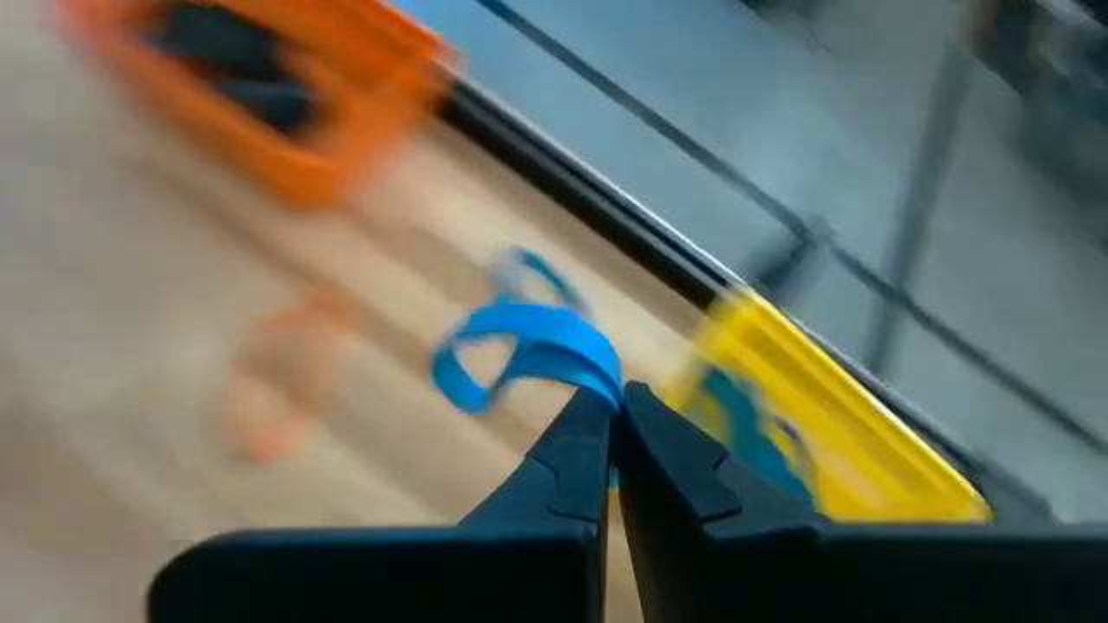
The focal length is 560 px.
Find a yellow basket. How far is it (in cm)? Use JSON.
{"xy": [871, 473], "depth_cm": 29.4}
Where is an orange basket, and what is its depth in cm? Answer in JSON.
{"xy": [371, 59], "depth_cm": 31.4}
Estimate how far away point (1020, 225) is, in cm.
234.8
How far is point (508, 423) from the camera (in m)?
0.268
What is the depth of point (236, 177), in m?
0.282
